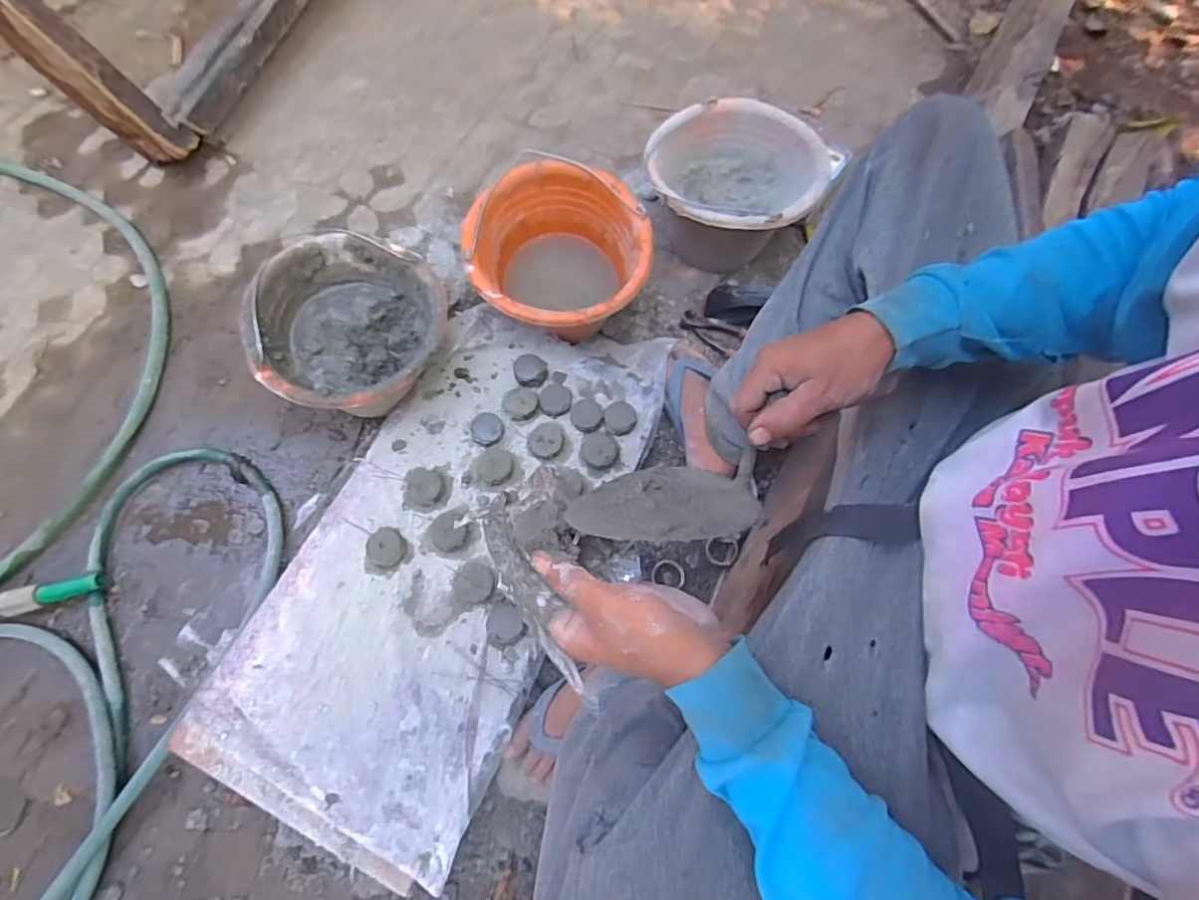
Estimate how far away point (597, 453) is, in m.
0.759
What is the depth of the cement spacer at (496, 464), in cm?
75.2
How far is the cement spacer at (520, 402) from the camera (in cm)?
78.0
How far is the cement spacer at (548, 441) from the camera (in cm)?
76.1
